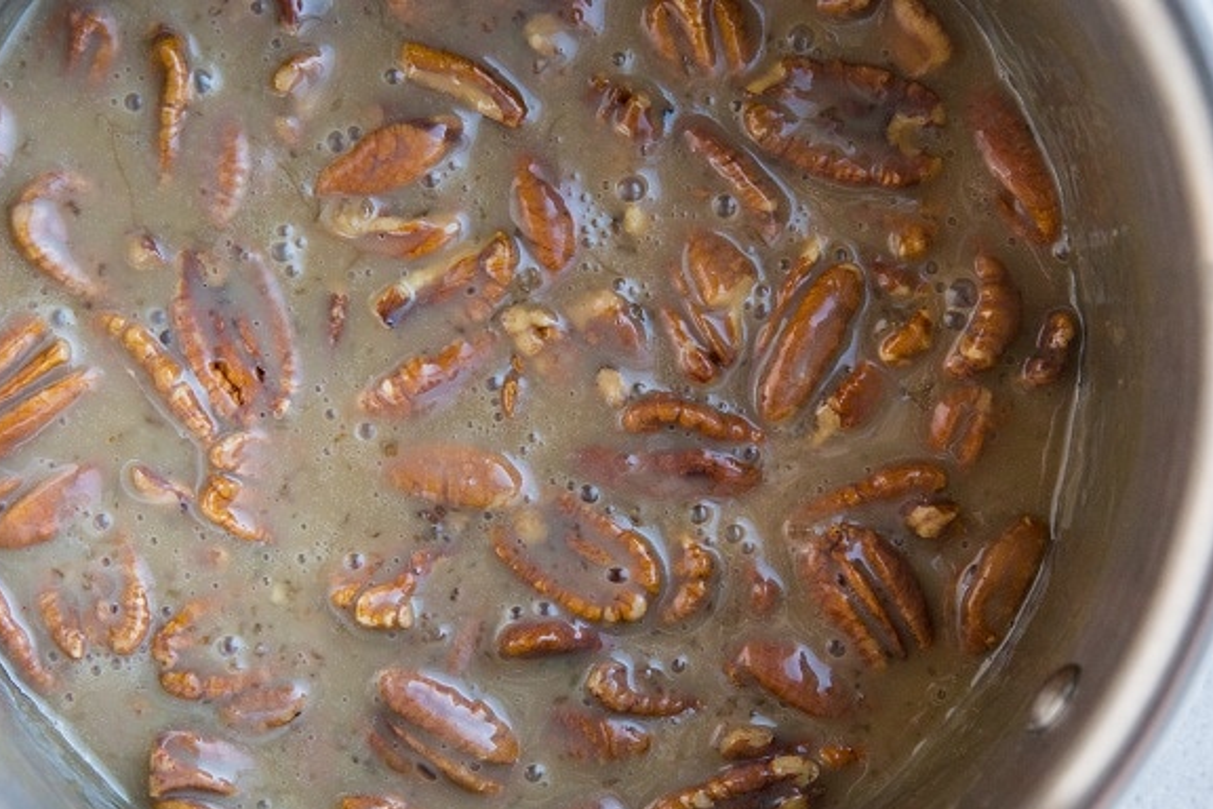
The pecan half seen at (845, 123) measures 19 millimetres across.
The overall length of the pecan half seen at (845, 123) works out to 32 millimetres.
